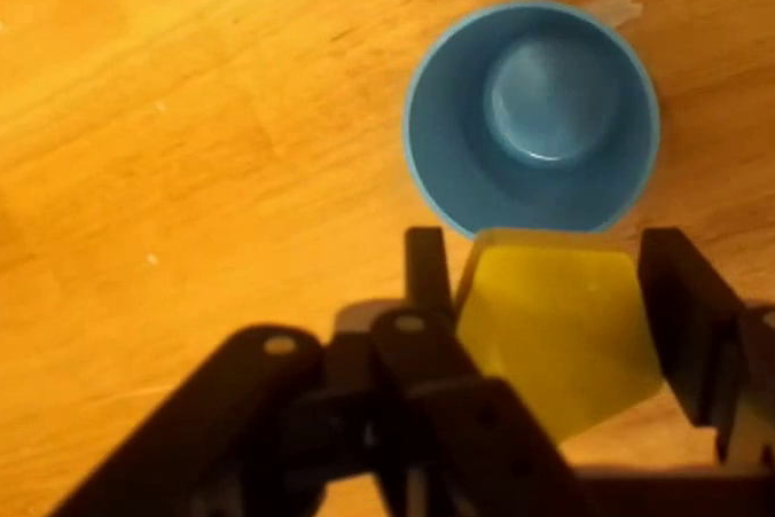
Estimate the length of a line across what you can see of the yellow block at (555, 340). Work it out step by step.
Actual span ≈ 3.8 cm
Endpoints: (530, 232), (577, 435)
Span in the image = √((577 − 530)² + (435 − 232)²) = 208 px
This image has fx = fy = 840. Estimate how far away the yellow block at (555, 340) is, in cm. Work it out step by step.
Distance from the camera = focal length × actual span ÷ span in the image = 840 × 3.8 ÷ 208 = 15.3 cm
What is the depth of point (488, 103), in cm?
34.0
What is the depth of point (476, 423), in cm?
9.4
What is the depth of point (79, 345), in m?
0.460
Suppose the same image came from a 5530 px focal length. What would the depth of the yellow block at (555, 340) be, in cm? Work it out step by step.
Distance from the camera = focal length × actual span ÷ span in the image = 5530 × 3.8 ÷ 208 = 101.0 cm
